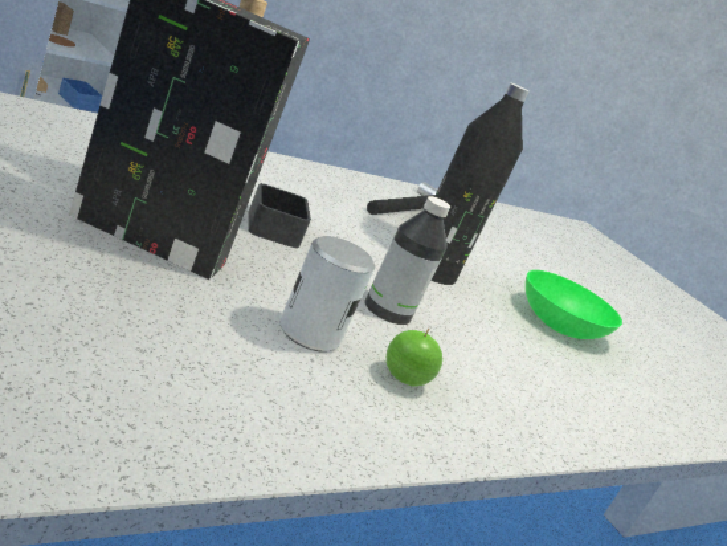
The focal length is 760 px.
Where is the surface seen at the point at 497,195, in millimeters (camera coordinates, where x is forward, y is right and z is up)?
(1120, 198, 115)

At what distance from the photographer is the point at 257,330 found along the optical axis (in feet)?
2.697

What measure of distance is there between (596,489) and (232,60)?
1.990m

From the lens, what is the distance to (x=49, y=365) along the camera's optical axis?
2.088ft

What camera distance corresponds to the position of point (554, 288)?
49.83 inches

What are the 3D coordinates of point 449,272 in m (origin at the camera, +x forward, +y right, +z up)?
(1.157, 0.131, 0.001)

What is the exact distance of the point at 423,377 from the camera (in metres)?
0.823

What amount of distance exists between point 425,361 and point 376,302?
0.170 meters

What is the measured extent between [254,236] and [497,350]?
0.365 m

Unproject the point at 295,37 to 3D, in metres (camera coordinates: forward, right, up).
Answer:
(0.783, -0.071, 0.247)

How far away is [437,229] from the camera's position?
0.936 m

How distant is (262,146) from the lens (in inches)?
32.70

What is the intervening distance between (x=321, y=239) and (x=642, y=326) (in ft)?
2.603

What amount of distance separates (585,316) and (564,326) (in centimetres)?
12.3

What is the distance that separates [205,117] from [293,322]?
242 mm

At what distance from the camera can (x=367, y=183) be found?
1.482 meters

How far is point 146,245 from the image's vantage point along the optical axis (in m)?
0.875

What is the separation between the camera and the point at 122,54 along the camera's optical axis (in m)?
0.802
